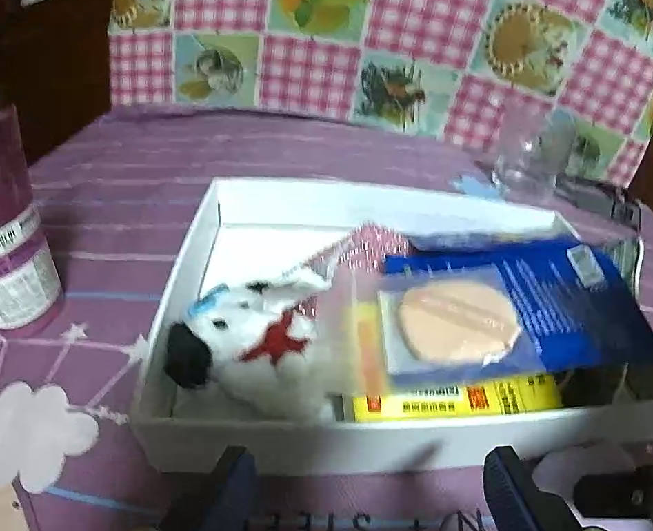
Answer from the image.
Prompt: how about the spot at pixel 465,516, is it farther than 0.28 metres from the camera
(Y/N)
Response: N

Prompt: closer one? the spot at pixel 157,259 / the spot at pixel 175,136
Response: the spot at pixel 157,259

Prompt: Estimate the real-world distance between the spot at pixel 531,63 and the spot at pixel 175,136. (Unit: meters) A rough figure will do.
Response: approx. 0.44 metres

